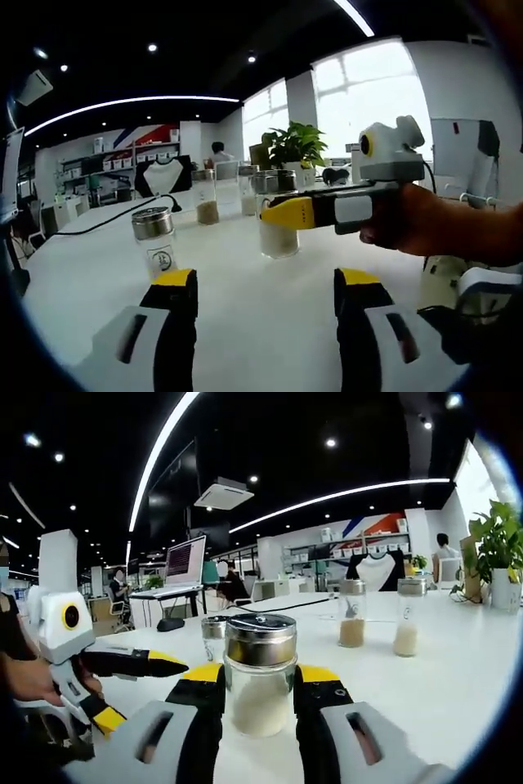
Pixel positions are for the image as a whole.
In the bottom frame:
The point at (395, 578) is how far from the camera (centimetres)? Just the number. 80.6
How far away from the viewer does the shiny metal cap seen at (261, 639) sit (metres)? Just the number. 0.087
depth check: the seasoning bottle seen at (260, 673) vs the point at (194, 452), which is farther point at (194, 452)
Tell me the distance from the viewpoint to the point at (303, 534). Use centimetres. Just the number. 542.8
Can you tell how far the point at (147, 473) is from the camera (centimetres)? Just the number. 164.9
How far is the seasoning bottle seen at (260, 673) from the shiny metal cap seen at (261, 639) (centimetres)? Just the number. 2.1
